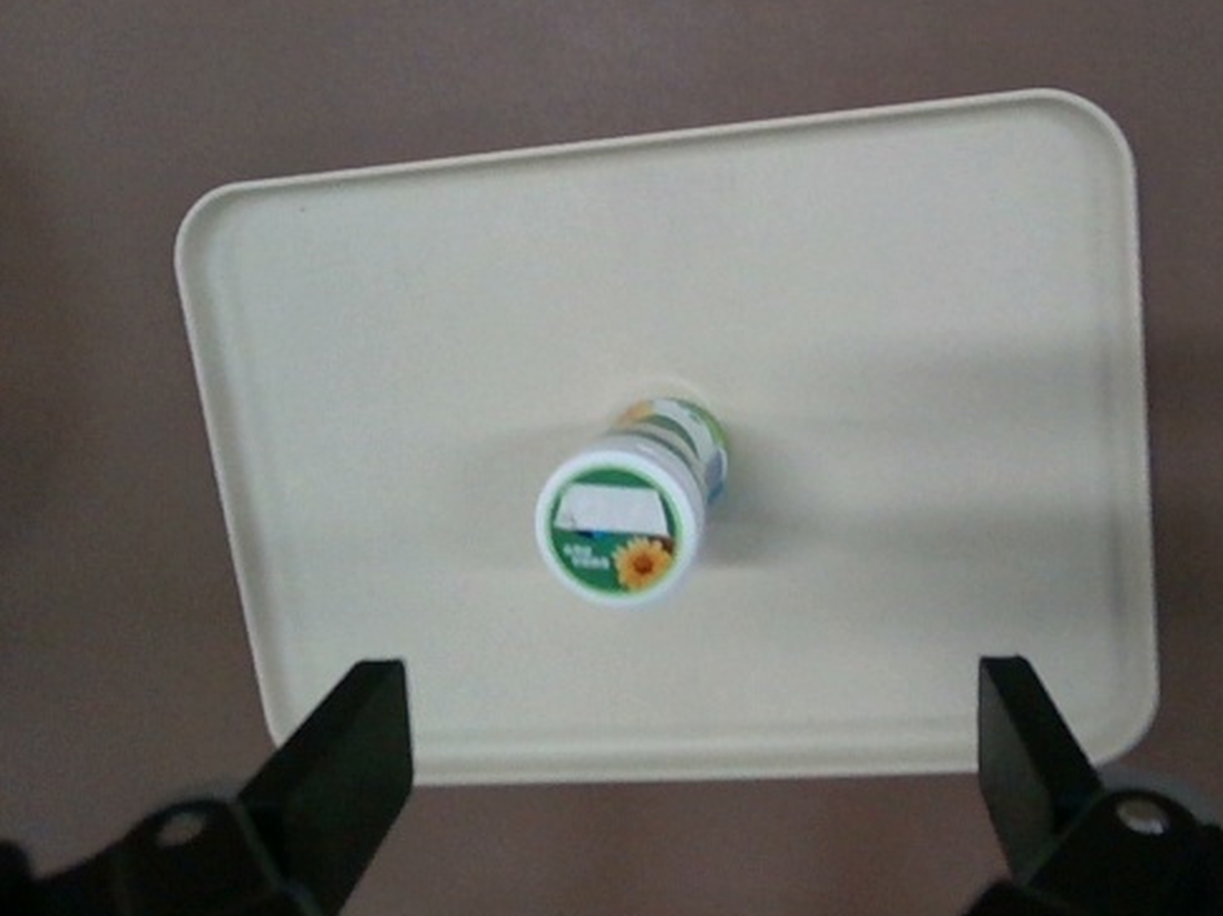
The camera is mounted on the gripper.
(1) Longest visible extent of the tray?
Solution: My estimate is 387 millimetres.
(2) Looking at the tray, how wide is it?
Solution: roughly 275 millimetres
